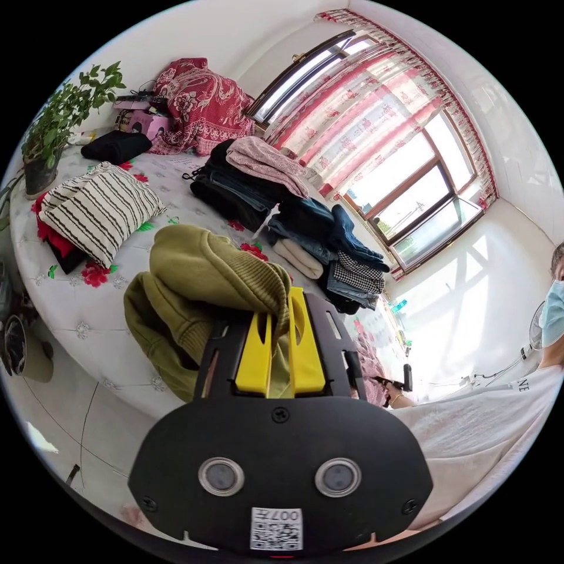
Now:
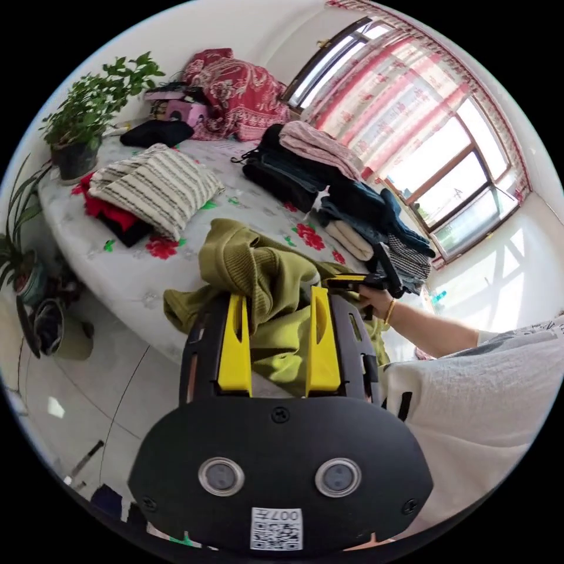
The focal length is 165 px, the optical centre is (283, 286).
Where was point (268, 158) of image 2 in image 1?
[216, 175]
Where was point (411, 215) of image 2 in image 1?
[370, 229]
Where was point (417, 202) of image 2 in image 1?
[377, 216]
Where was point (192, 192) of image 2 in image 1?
[124, 217]
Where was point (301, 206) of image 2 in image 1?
[248, 225]
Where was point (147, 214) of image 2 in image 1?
[80, 242]
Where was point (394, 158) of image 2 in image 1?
[355, 174]
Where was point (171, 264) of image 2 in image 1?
[102, 292]
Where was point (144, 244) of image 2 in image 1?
[80, 271]
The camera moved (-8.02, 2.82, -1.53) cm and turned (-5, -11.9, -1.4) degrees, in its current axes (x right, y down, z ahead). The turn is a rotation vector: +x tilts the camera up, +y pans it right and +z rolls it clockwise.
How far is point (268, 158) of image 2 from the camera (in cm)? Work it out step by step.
In image 1: (216, 175)
Lens distortion: too large to triangulate
Depth ≈ 53.3 cm
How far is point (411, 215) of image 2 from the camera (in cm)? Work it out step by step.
In image 1: (370, 229)
Lens distortion: too large to triangulate
Depth ≈ 147.3 cm
